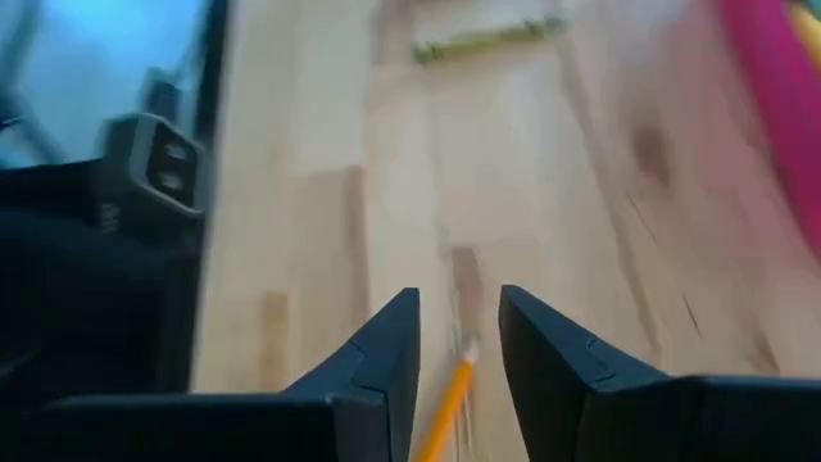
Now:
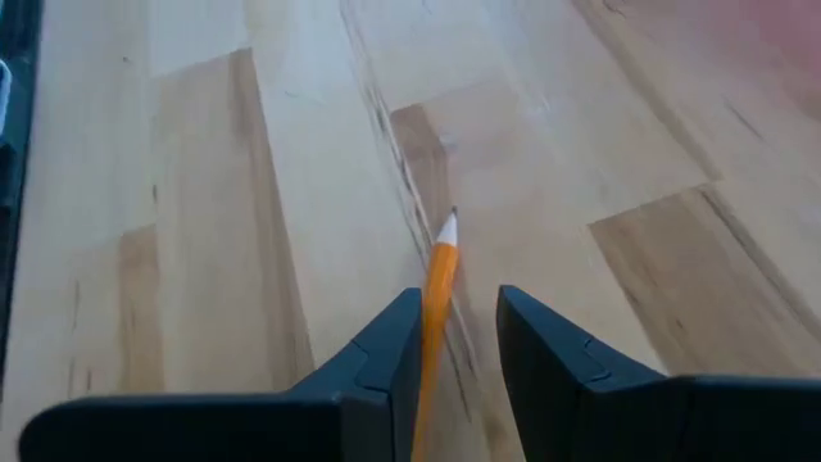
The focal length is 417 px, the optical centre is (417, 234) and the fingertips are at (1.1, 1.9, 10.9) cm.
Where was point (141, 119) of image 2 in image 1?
[286, 209]
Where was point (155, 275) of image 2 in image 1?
[286, 330]
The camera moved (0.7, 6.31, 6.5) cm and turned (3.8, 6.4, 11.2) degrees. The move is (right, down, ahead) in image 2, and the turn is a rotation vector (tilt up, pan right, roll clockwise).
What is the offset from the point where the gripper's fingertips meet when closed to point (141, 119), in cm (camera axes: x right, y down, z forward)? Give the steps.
Match in image 1: (286, 209)
Lens distortion: small
Corrected for the turn = (286, 209) rotated by (-3.8, -6.4, -11.2) degrees = (233, 268)
Disparity in y = 268 - 119 = 149 px
Pixels from centre = 268 - 234 = 34 px
Depth = (focal length * move down - pixels from centre * move ahead) / disparity = (417 * 6.31 - 34 * 6.5) / 149 = (2631.27 - 221) / 149 = 2410.27 / 149 = 16.2 cm
Right of the camera ~ -10.9 cm
Down from the camera ~ -4.5 cm
Offset = (right, down, depth) - fingertips = (-10.9, -4.5, 16.2) - (1.1, 1.9, 10.9) = (-12.0, -6.4, 5.3) cm
If I closed now, would that point be between the fingertips? no
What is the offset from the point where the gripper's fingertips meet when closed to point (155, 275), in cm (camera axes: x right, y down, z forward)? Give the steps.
Match in image 1: (286, 330)
Lens distortion: small
Corrected for the turn = (286, 330) rotated by (-3.8, -6.4, -11.2) degrees = (255, 394)
Disparity in y = 394 - 275 = 119 px
Pixels from centre = 394 - 234 = 160 px
Depth = (focal length * move down - pixels from centre * move ahead) / disparity = (417 * 6.31 - 160 * 6.5) / 119 = (2631.27 - 1040) / 119 = 1591.27 / 119 = 13.4 cm
Right of the camera = (x - centre x) * depth / focal length = (155 - 417) * 13.4 / 417 = -8.4 cm
Down from the camera = (y - centre y) * depth / focal length = (275 - 234) * 13.4 / 417 = 1.3 cm
Offset = (right, down, depth) - fingertips = (-8.4, 1.3, 13.4) - (1.1, 1.9, 10.9) = (-9.5, -0.6, 2.5) cm
If I closed now, would that point be between the fingertips? no
